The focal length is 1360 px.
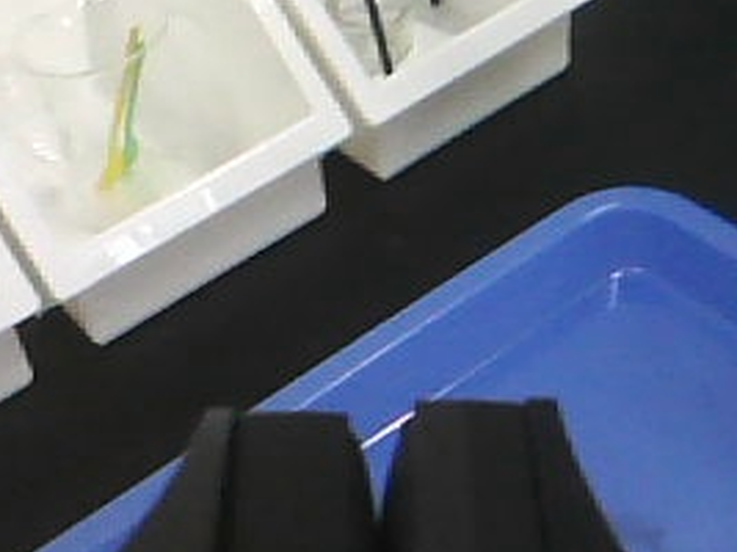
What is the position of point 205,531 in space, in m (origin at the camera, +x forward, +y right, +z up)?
(0.099, -0.012, -0.018)

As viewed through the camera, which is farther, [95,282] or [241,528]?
[95,282]

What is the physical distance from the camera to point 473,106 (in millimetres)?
686

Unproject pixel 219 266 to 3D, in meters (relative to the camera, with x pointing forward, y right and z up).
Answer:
(0.640, -0.070, 0.005)

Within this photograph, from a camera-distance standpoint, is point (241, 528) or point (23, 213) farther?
point (23, 213)

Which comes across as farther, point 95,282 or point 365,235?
point 365,235

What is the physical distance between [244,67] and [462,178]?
12.0 centimetres

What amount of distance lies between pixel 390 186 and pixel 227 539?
57.6 cm

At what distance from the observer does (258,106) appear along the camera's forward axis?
2.103 ft

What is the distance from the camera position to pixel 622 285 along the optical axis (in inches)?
23.14

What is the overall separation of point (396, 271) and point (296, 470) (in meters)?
0.515

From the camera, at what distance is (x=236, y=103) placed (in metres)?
0.656

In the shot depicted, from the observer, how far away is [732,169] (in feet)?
2.086

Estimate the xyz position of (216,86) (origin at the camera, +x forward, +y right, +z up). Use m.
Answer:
(0.665, -0.075, 0.093)

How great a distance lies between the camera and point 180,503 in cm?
10.4

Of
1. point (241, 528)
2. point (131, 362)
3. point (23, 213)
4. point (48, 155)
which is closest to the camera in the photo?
point (241, 528)

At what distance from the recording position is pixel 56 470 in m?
0.572

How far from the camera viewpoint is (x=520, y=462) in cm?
10.8

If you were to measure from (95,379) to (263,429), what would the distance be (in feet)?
1.659

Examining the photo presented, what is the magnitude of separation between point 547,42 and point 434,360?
0.720 ft

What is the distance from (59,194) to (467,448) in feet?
1.985

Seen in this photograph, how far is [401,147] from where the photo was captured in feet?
2.193

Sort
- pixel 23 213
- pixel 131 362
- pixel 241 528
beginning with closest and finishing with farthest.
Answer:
pixel 241 528 < pixel 23 213 < pixel 131 362
